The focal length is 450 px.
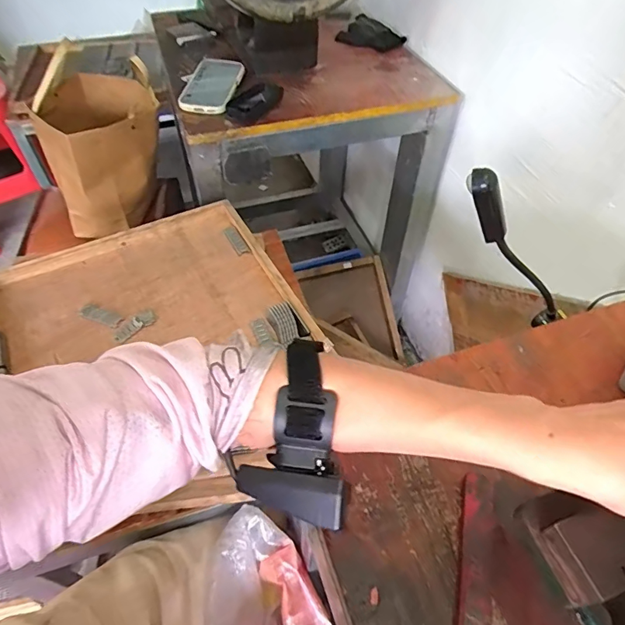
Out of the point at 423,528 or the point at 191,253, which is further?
the point at 191,253

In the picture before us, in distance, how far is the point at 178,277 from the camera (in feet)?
2.31

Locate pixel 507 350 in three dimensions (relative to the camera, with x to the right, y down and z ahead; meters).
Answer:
(0.199, 0.039, 0.458)

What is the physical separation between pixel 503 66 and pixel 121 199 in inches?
30.71

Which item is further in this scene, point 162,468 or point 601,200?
point 601,200

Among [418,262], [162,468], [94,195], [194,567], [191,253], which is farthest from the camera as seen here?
[418,262]

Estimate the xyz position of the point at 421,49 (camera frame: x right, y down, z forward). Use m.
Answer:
(0.225, -0.543, 0.928)

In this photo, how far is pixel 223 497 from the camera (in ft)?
1.83

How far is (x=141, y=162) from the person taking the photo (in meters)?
0.95

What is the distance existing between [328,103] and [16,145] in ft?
3.51

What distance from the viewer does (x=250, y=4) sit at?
756 mm

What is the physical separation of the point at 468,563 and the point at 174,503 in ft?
1.20

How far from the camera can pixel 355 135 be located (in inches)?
32.41

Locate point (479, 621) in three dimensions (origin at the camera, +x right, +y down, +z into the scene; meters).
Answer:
(0.112, 0.208, 0.303)

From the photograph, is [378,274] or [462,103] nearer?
[462,103]

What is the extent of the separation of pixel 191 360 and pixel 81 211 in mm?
833

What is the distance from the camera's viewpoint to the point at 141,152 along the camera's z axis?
93.0 centimetres

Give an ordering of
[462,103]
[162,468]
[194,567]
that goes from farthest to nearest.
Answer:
[462,103] → [194,567] → [162,468]

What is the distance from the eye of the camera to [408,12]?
93.8cm

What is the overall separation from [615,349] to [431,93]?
1.928 feet

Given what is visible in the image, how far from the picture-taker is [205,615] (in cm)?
51.6

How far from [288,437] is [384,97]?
743mm

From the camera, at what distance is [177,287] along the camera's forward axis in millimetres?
691
